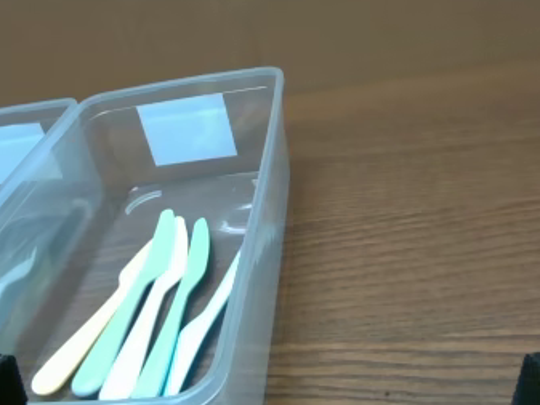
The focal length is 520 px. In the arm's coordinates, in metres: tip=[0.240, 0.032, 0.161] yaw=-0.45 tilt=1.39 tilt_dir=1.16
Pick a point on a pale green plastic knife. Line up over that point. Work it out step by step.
Pale green plastic knife: pixel (98, 362)
Where the gripper would land: below the image
Error right in the image ≈ -0.146 m
Error up in the image ≈ 0.149 m
Image right, in the arm's axes = (cos(yaw), sin(yaw)) = (cos(-0.45), sin(-0.45)) = (0.900, -0.435)
Image up, in the arm's axes = (-sin(yaw), cos(yaw)) = (0.435, 0.900)
Move = error right × image right + error up × image up = -0.146 × (0.900, -0.435) + 0.149 × (0.435, 0.900) = (-0.067, 0.198) m
Goal = tip + move = (0.240, 0.032) + (-0.067, 0.198) = (0.173, 0.230) m
Distance to move = √((-0.067)² + 0.198²) = 0.209 m
Lined up already (within 0.02 m)? 0.209 ≥ 0.02, so no
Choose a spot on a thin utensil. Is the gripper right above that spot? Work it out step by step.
Thin utensil: pixel (52, 376)
Where the gripper would land: below the image
Error right in the image ≈ -0.177 m
Error up in the image ≈ 0.142 m
Image right, in the arm's axes = (cos(yaw), sin(yaw)) = (cos(-0.45), sin(-0.45)) = (0.900, -0.435)
Image up, in the arm's axes = (-sin(yaw), cos(yaw)) = (0.435, 0.900)
Move = error right × image right + error up × image up = -0.177 × (0.900, -0.435) + 0.142 × (0.435, 0.900) = (-0.098, 0.205) m
Goal = tip + move = (0.240, 0.032) + (-0.098, 0.205) = (0.142, 0.237) m
Distance to move = √((-0.098)² + 0.205²) = 0.227 m
Lined up (within 0.02 m)? 0.227 ≥ 0.02, so no
